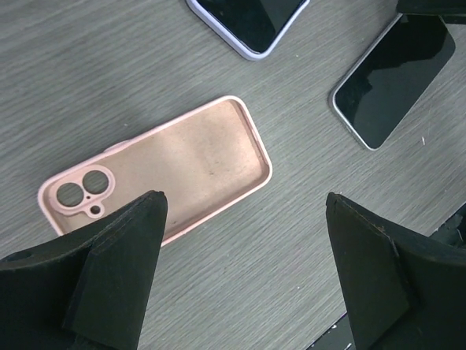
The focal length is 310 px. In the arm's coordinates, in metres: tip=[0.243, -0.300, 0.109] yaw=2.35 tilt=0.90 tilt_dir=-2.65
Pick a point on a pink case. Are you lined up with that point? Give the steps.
Pink case: at (181, 161)
Spot straight below the gripper: (205, 183)
Error right in the image: about -0.018 m
Error up in the image: about 0.016 m
Image right, in the arm's axes = (cos(yaw), sin(yaw)) = (cos(2.35), sin(2.35)) = (-0.703, 0.711)
Image up, in the arm's axes = (-sin(yaw), cos(yaw)) = (-0.711, -0.703)
Move = error right * image right + error up * image up = -0.018 * (-0.703, 0.711) + 0.016 * (-0.711, -0.703) = (0.001, -0.024) m
Goal = tip + move = (0.243, -0.300) + (0.001, -0.024) = (0.244, -0.324) m
Distance to move = sqrt(0.001^2 + (-0.024)^2) = 0.024 m
Lined up (within 0.02 m)? 0.024 >= 0.02, so no
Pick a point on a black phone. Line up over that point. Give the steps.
Black phone: at (393, 73)
Spot straight below the gripper: (205, 183)
Error right in the image: about 0.175 m
Error up in the image: about 0.097 m
Image right, in the arm's axes = (cos(yaw), sin(yaw)) = (cos(2.35), sin(2.35)) = (-0.703, 0.711)
Image up, in the arm's axes = (-sin(yaw), cos(yaw)) = (-0.711, -0.703)
Move = error right * image right + error up * image up = 0.175 * (-0.703, 0.711) + 0.097 * (-0.711, -0.703) = (-0.192, 0.056) m
Goal = tip + move = (0.243, -0.300) + (-0.192, 0.056) = (0.051, -0.244) m
Distance to move = sqrt((-0.192)^2 + 0.056^2) = 0.200 m
Lined up to begin with (within 0.02 m)? 0.200 >= 0.02, so no
